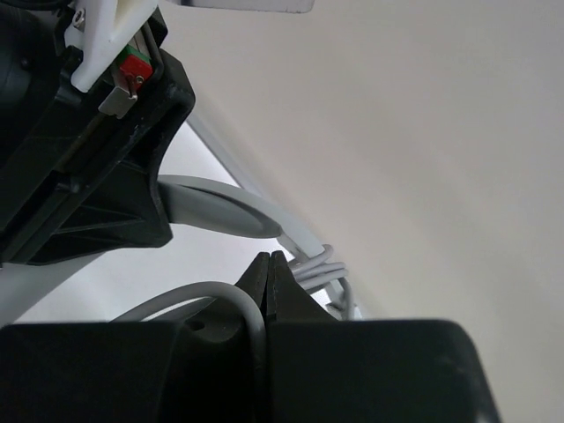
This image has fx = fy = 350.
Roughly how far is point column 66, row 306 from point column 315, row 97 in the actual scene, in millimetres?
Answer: Approximately 426 mm.
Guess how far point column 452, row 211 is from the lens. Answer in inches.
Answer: Approximately 17.9 in.
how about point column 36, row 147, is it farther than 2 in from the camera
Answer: Yes.
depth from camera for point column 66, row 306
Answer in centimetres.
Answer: Approximately 42.9 cm.
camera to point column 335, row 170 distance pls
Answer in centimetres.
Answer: Approximately 53.6 cm.
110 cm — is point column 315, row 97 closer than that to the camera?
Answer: Yes.
